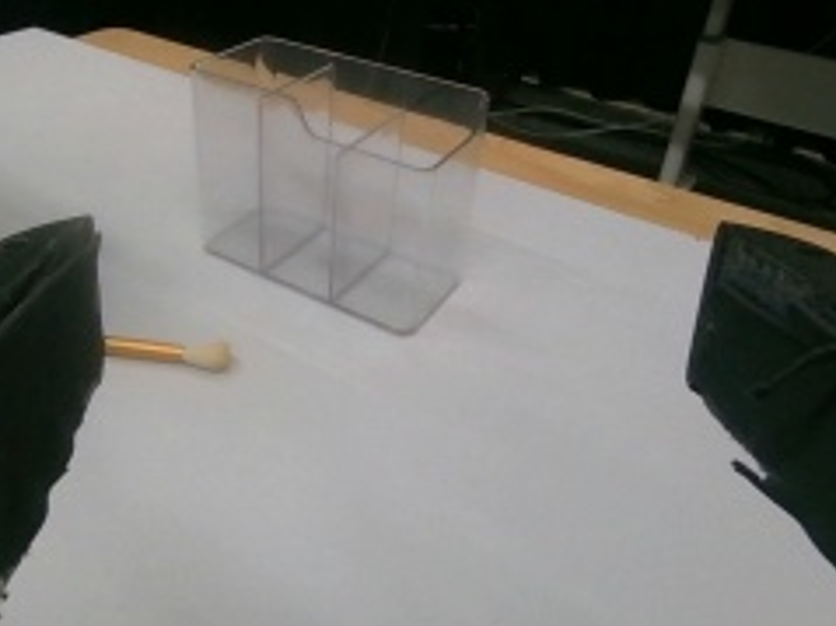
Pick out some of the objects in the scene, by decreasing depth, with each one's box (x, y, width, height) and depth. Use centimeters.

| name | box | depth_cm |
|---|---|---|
| clear plastic organizer | [192, 38, 294, 294] | 32.7 |
| makeup brush | [105, 336, 126, 35] | 32.6 |

